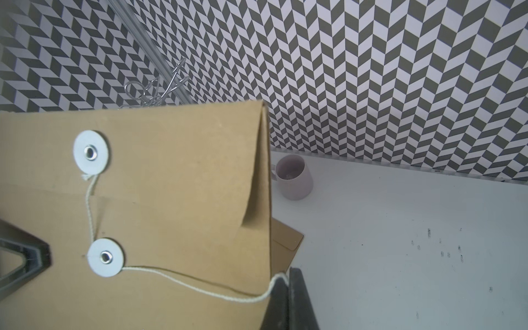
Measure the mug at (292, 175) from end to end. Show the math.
Physical size ≈ 12.5 cm
Endpoints: (281, 158), (305, 196)
Size in the image = √((305 − 281)² + (196 − 158)²) = 45 px
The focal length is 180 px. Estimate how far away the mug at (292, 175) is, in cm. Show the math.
Distance from the camera = focal length × physical size / size in the image = 180 × 12.5 / 45 = 50.0 cm
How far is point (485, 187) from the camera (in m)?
0.422
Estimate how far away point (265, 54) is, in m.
0.459
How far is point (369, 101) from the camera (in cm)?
42.7
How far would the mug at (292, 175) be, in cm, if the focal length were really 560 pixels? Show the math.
Distance from the camera = focal length × physical size / size in the image = 560 × 12.5 / 45 = 155.6 cm
